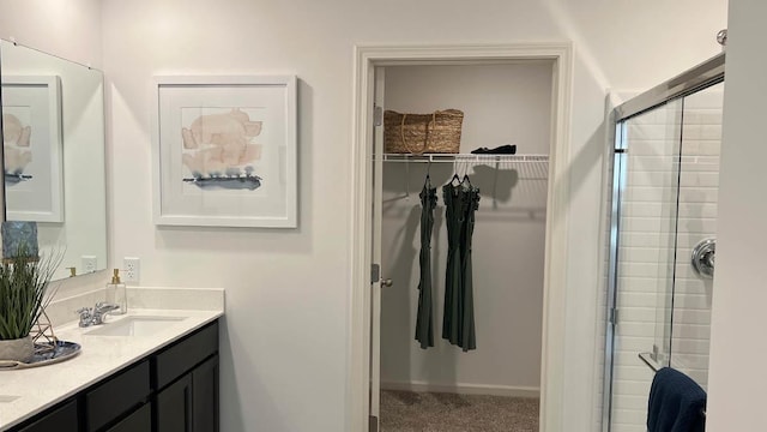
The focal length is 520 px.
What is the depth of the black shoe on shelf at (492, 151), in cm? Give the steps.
Opposite edges: (471, 150), (516, 150)
Actual span ≈ 29.7 cm
Span in pixels = 516 − 471 = 45 px
Distance = focal length × actual span / span in pixels = 520 × 29.7 / 45 = 343.2 cm
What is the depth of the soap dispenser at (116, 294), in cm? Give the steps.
Opposite edges: (115, 268), (118, 314)
Actual span ≈ 22.1 cm
Span in pixels = √((118 − 115)² + (314 − 268)²) = 46 px
Distance = focal length × actual span / span in pixels = 520 × 22.1 / 46 = 249.8 cm
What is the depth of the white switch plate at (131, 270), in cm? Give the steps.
Opposite edges: (131, 257), (130, 284)
Actual span ≈ 13.4 cm
Span in pixels = √((131 − 130)² + (284 − 257)²) = 27 px
Distance = focal length × actual span / span in pixels = 520 × 13.4 / 27 = 258.1 cm
